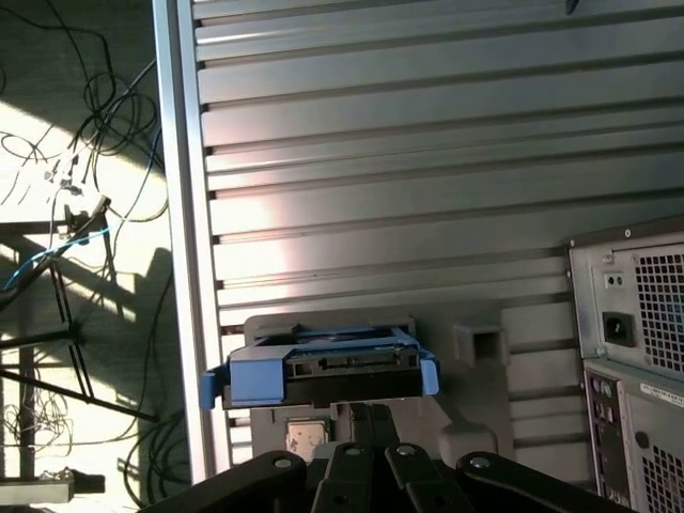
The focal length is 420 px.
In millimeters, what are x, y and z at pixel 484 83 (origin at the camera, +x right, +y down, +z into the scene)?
(126, -157, 370)

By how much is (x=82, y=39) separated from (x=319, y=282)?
133.8 centimetres

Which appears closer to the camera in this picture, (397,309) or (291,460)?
(291,460)

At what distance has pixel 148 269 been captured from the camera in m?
1.22

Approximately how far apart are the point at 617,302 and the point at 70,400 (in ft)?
4.55

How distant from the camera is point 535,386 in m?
0.36

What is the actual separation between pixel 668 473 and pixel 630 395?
49 mm

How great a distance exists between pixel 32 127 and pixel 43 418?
85.1cm

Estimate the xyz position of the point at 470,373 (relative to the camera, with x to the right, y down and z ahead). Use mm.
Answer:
(108, 94, 354)

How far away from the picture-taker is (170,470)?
120.1 cm

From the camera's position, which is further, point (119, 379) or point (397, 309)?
point (119, 379)

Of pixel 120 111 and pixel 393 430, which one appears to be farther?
pixel 120 111

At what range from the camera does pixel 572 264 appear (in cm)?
35.1

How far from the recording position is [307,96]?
37.5 cm

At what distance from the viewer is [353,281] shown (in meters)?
0.37

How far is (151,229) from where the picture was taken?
4.023 ft

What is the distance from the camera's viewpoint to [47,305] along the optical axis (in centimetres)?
121.1

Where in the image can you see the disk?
(322,368)
